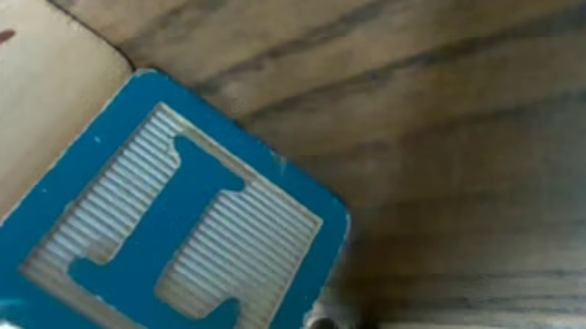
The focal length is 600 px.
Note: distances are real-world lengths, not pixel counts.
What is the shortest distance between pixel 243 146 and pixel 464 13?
0.030 metres

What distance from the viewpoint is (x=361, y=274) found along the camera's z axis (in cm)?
8.1

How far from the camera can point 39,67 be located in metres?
0.062

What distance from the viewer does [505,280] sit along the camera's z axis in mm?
68

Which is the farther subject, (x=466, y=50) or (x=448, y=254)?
(x=448, y=254)

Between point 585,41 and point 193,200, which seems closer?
point 585,41

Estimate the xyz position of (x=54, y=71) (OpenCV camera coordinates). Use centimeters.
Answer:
(-2.4, -1.0, 6.3)

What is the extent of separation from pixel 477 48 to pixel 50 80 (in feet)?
0.139

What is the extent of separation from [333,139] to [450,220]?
16mm

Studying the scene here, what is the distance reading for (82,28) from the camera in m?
0.065

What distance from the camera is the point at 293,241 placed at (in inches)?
2.61

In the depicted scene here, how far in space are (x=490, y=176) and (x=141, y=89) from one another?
0.036 metres

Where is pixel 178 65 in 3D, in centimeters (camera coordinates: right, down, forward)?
(-1.2, -1.1, 6.4)

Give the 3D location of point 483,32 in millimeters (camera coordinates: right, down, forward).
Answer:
(15, -10, 46)

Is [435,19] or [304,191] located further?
[304,191]

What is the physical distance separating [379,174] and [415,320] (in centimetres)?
3.0

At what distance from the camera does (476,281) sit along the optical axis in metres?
0.071

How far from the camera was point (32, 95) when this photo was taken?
0.062 m

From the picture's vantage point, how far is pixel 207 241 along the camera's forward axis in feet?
0.206

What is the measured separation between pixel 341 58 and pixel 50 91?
0.030 metres

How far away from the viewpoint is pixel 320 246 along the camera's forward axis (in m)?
0.067
